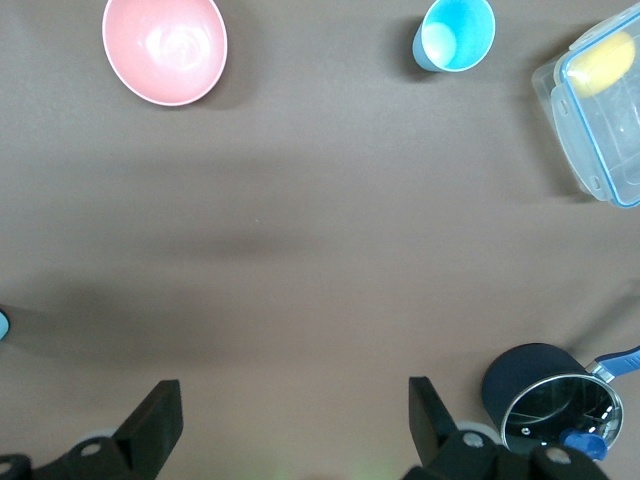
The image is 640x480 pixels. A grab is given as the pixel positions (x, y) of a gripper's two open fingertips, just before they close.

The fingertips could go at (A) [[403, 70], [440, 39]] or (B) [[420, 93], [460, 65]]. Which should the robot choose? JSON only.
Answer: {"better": "A", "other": "blocked"}

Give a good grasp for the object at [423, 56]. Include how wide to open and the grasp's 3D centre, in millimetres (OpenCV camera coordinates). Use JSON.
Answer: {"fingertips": [[418, 69], [437, 52]], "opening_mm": 27, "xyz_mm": [119, -204, 434]}

